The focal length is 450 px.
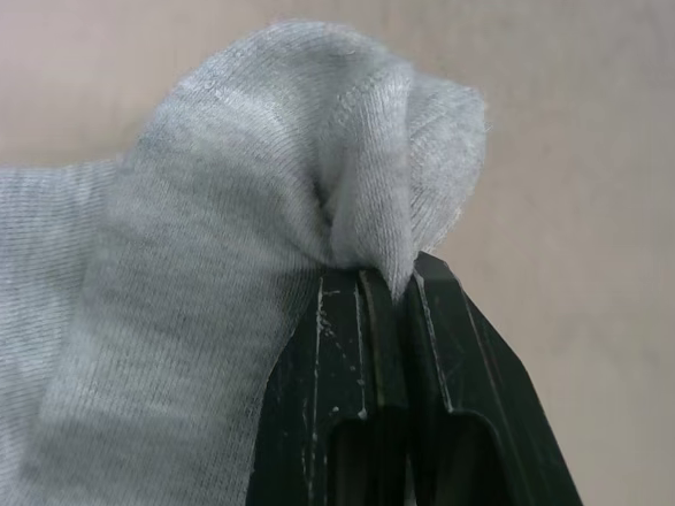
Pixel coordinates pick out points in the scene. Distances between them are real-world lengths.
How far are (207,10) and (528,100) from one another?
8.4 cm

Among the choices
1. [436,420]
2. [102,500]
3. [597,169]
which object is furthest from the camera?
[597,169]

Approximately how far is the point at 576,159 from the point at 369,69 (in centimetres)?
5.5

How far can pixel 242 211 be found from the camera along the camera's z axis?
0.09 metres

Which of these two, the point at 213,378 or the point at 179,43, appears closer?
the point at 213,378

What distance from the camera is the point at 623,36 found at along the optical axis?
11.3cm

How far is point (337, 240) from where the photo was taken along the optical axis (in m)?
0.08

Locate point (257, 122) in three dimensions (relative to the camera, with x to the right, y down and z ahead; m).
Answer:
(-0.017, -0.027, 0.094)

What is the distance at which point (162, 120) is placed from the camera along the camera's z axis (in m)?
0.10

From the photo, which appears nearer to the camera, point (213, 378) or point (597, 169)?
point (213, 378)

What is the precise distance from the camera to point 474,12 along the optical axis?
11.7cm

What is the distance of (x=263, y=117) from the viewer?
0.10m

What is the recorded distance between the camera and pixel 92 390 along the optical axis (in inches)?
3.15

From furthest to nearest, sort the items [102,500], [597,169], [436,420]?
[597,169]
[102,500]
[436,420]

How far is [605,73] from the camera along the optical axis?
111 mm

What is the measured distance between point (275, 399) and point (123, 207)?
53 mm

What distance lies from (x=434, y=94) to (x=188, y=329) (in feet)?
0.23

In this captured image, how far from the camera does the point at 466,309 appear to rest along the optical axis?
0.222 feet

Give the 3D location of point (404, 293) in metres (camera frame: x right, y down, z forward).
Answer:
(0.011, 0.007, 0.073)

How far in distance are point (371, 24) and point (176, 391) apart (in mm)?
95

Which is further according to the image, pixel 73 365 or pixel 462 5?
pixel 462 5

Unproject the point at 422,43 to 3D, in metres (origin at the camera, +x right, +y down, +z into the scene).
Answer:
(0.021, -0.051, 0.110)

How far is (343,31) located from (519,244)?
2.49 inches
